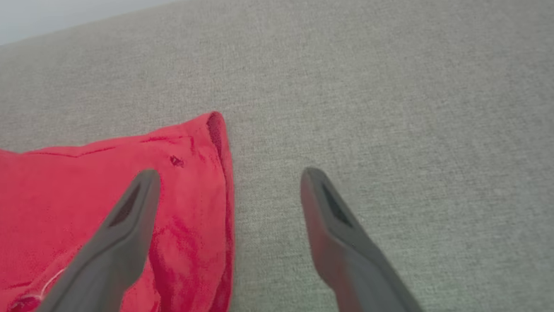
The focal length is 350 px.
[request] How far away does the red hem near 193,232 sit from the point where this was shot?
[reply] About 18 centimeters.
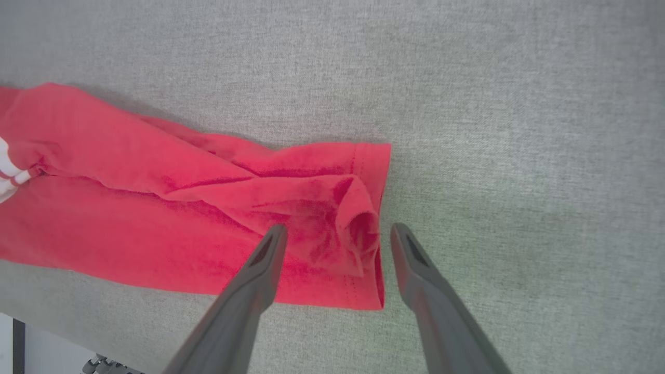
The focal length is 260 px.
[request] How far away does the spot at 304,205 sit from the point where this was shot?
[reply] About 13 centimeters.
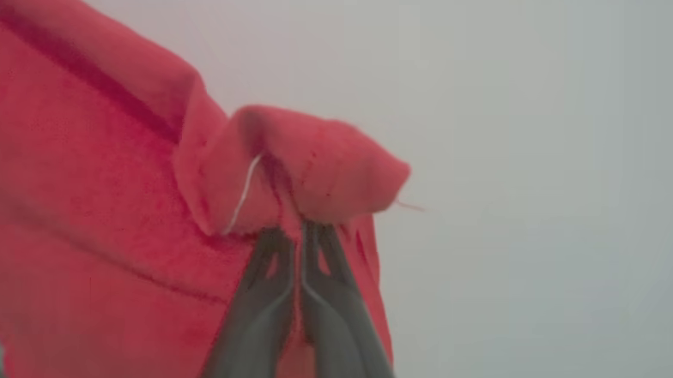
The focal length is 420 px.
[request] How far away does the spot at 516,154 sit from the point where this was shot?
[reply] About 38 centimeters.
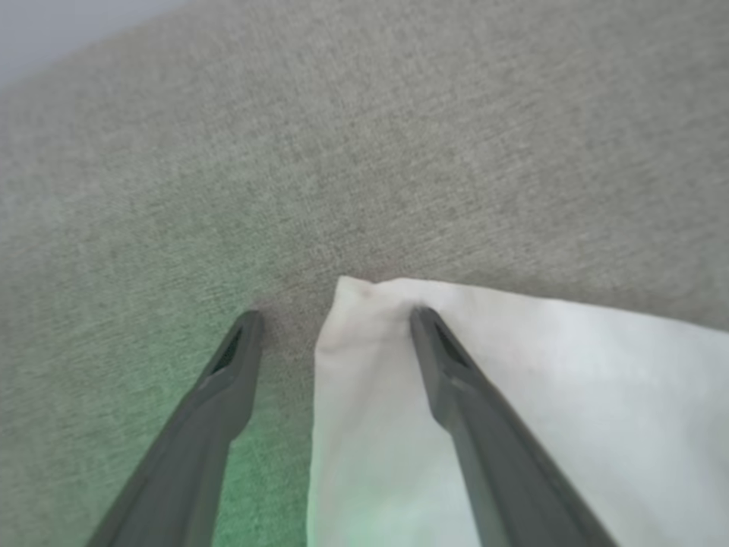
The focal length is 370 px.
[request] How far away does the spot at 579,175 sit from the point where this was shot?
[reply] About 13 centimeters.
